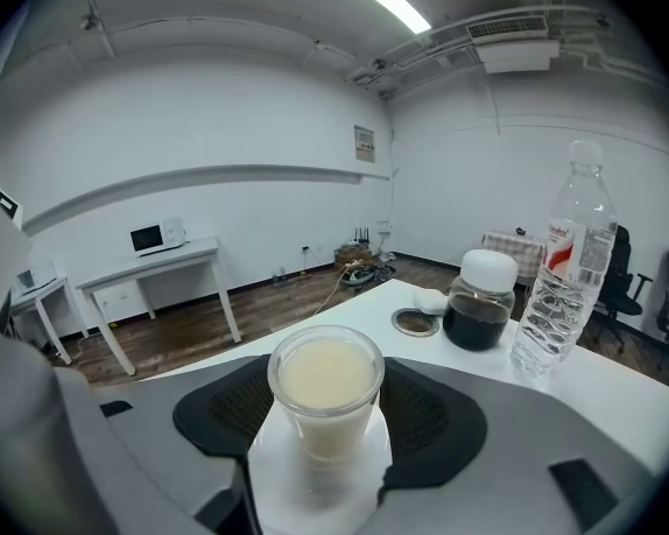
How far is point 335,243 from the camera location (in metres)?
2.679

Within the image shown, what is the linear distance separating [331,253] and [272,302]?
4.066ft

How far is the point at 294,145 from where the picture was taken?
1.844 meters

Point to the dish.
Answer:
(288, 488)

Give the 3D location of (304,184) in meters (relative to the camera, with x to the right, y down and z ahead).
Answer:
(-0.372, -1.069, 2.140)

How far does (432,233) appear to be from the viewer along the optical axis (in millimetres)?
2638

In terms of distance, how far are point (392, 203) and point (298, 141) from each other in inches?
78.45

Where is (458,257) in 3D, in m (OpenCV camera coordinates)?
(1.868, -0.167, 2.384)

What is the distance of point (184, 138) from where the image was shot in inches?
45.65

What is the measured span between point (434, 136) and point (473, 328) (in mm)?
3185

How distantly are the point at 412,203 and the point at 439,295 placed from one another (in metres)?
3.027

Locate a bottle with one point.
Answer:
[561, 277]

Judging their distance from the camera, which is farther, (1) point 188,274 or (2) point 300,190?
(2) point 300,190

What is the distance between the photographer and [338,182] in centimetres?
241.5

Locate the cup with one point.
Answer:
(325, 379)

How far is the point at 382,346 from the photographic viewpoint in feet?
0.630

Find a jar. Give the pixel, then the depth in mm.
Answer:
[479, 308], 157 mm

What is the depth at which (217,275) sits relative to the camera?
3.324ft

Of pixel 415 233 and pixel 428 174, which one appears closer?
pixel 428 174

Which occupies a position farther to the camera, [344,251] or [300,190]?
[344,251]

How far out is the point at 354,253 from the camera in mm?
2635
